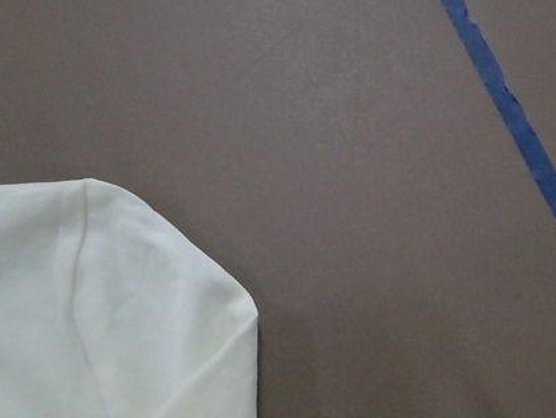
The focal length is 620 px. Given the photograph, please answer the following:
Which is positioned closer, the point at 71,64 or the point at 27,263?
the point at 27,263

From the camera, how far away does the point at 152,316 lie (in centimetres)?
24.0

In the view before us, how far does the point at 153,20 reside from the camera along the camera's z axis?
28.3cm

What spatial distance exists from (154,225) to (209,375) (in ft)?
0.205

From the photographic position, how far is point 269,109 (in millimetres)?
269

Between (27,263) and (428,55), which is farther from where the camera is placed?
(428,55)

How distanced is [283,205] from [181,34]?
0.307 feet

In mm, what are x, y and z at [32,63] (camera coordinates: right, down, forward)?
(-109, -65, 280)

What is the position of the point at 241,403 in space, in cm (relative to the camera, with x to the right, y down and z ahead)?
(-1.3, 7.2, 23.0)

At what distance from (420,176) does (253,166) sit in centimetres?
7.0

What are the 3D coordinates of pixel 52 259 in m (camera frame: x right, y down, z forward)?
(-0.089, 0.020, 0.250)

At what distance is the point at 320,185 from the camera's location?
25.8 centimetres

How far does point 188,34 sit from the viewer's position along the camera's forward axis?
0.921 feet

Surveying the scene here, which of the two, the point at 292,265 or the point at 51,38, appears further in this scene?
the point at 51,38

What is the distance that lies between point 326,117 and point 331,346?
97mm

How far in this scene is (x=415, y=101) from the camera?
0.875ft

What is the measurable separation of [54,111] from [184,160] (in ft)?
0.204

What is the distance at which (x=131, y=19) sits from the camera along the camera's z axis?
28.4 centimetres

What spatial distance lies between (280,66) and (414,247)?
9.9cm

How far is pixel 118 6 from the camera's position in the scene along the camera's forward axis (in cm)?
28.7

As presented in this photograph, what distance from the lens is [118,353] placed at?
23.8cm
